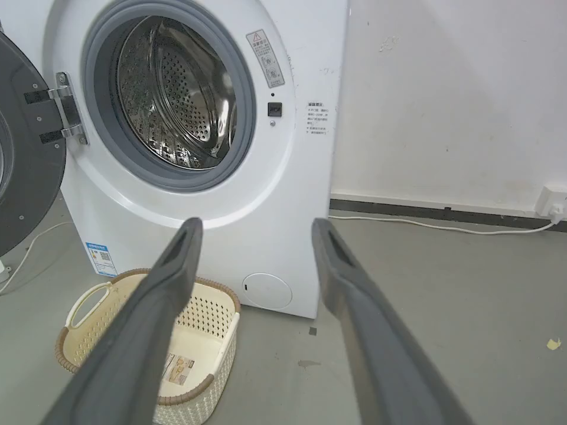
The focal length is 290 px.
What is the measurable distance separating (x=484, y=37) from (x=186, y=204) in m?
0.865

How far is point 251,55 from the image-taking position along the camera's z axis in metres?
0.422

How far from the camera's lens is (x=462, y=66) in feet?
2.715

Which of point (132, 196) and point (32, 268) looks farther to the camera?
point (32, 268)

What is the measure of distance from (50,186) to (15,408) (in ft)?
1.438

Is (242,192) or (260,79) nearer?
(260,79)

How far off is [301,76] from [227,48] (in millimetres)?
120

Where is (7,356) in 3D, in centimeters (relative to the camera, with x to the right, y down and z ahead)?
(-62.3, 33.0, 57.3)

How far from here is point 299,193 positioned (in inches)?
19.84

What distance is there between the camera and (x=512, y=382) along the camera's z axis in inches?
23.11

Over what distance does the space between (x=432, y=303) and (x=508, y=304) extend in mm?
181

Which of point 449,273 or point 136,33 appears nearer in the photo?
point 136,33

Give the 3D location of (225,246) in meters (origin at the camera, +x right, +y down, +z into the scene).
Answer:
(-0.121, 0.071, 0.602)

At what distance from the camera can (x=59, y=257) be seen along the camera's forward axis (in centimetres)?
86.9

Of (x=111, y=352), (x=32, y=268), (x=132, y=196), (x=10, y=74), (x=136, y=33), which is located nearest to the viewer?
(x=111, y=352)

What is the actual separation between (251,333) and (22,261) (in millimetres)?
806

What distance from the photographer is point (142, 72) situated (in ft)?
2.003

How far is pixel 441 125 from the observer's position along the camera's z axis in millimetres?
914

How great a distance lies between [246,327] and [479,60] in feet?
3.016

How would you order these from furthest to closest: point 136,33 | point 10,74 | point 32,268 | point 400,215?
1. point 400,215
2. point 32,268
3. point 136,33
4. point 10,74

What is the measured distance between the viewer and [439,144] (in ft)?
3.095

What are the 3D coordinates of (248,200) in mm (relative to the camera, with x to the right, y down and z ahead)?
(-67, -23, 550)

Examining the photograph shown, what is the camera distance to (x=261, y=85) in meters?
0.443
